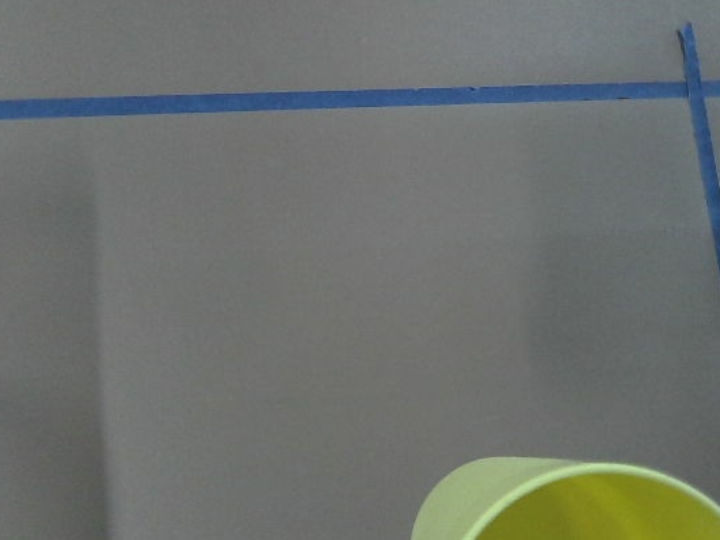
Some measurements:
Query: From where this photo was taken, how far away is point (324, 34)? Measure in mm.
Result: around 342 mm
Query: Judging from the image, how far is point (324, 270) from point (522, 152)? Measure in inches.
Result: around 5.0 in
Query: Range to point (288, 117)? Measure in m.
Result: around 0.334 m
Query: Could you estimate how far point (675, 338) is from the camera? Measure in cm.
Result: around 34.2 cm
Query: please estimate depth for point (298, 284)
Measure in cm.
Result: around 32.4 cm
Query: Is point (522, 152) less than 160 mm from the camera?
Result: no
